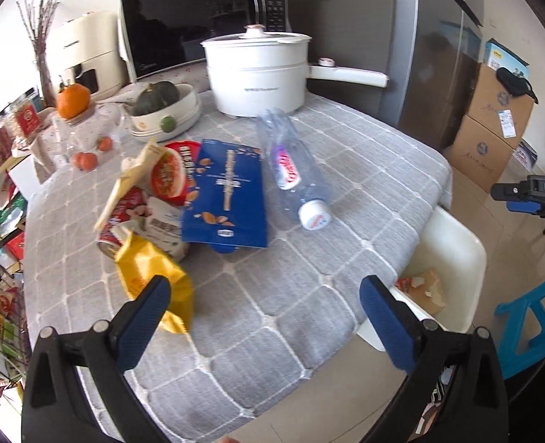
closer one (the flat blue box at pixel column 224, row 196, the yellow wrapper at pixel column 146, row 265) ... The yellow wrapper
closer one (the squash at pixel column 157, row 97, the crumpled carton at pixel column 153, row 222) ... The crumpled carton
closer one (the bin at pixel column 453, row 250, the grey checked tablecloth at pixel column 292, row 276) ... The grey checked tablecloth
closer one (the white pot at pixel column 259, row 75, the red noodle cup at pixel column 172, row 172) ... The red noodle cup
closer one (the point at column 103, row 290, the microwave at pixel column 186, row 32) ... The point at column 103, row 290
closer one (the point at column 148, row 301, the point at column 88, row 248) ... The point at column 148, row 301
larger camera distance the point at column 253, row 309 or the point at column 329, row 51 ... The point at column 329, row 51
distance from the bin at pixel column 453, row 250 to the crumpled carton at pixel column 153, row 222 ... 525 mm
